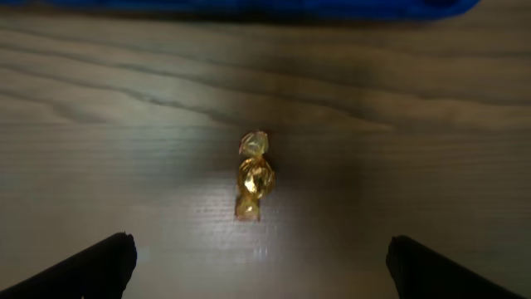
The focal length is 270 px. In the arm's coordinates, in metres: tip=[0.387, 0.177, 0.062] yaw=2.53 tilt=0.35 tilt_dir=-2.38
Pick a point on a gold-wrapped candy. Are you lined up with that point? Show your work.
Gold-wrapped candy: at (255, 176)
Where the gripper would land: (258, 189)
Gap right in the picture ≈ -0.002 m
Gap up in the picture ≈ 0.007 m
Picture right, in the arm's axes = (cos(yaw), sin(yaw)) = (cos(2.53), sin(2.53)) = (-0.819, 0.574)
Picture up, in the arm's axes = (-sin(yaw), cos(yaw)) = (-0.574, -0.819)
Move = gap right · picture right + gap up · picture up = -0.002 · (-0.819, 0.574) + 0.007 · (-0.574, -0.819) = (-0.002, -0.007) m
Target = tip + move = (0.387, 0.177) + (-0.002, -0.007) = (0.385, 0.170) m
Length of the move = √((-0.002)² + (-0.007)²) = 0.007 m
Lined up (within 0.02 m)? 0.007 < 0.02, so yes
